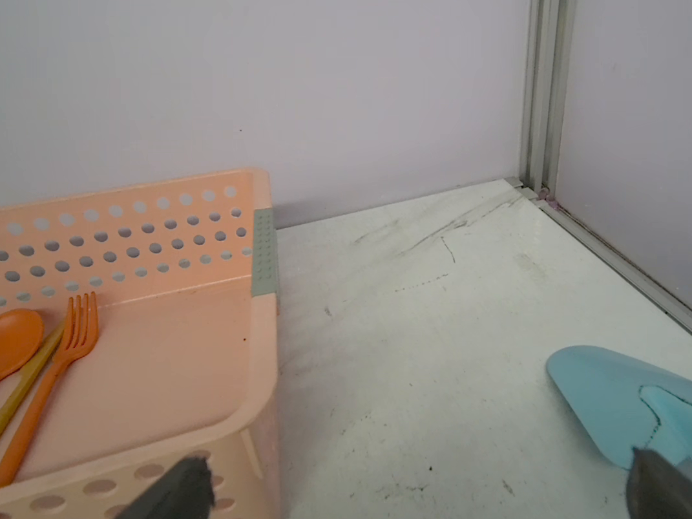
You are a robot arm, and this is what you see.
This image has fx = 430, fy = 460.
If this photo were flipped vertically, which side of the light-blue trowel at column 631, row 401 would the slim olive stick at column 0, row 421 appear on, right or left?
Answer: Left
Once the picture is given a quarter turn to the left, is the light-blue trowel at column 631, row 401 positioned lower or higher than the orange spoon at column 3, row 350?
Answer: Higher
